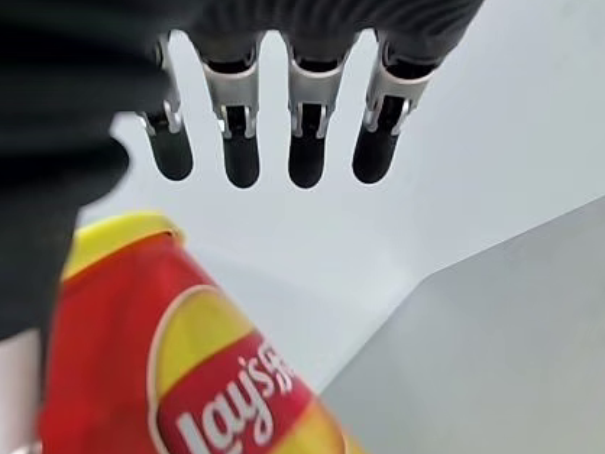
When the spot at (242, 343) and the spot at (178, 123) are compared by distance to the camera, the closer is the spot at (242, 343).
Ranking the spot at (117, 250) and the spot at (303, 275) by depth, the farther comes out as the spot at (303, 275).
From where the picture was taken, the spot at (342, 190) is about 28.3 in away.
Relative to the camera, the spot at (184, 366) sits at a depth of 4.4 in.
